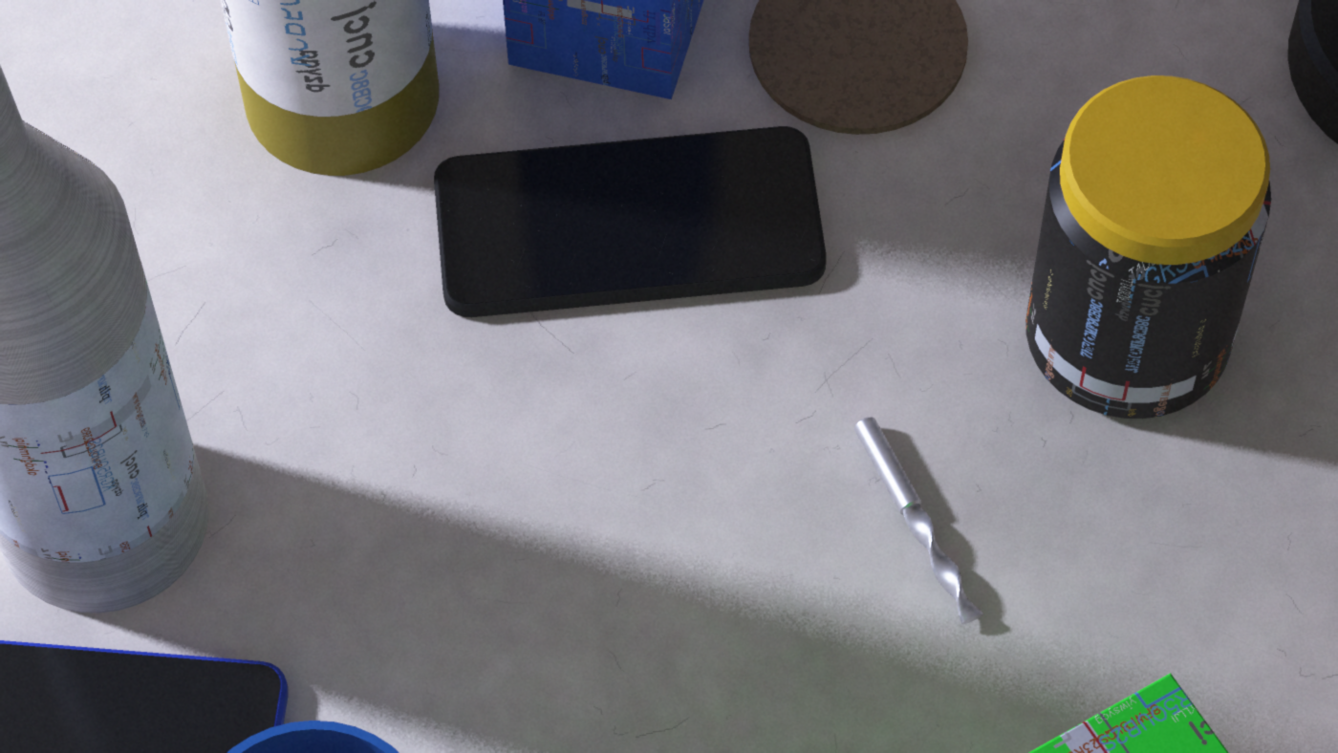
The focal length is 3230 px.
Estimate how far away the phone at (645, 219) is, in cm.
122.1
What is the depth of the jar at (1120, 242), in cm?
110.1
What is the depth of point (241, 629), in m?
1.14
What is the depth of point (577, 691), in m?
1.13
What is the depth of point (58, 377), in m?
1.01
